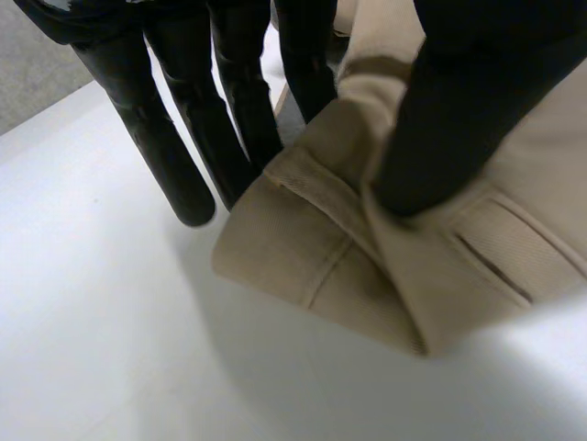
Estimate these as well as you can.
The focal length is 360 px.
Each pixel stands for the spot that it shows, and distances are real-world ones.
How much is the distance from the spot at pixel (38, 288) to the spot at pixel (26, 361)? 4.8 centimetres
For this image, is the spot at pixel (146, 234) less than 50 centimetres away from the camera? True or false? true
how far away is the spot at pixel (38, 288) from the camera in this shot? 19.1 centimetres
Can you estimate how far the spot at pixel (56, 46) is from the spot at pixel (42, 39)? 1.6 centimetres
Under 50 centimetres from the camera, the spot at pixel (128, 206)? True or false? true
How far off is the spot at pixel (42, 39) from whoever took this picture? 48.1 centimetres
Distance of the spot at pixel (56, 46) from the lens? 49.2 centimetres
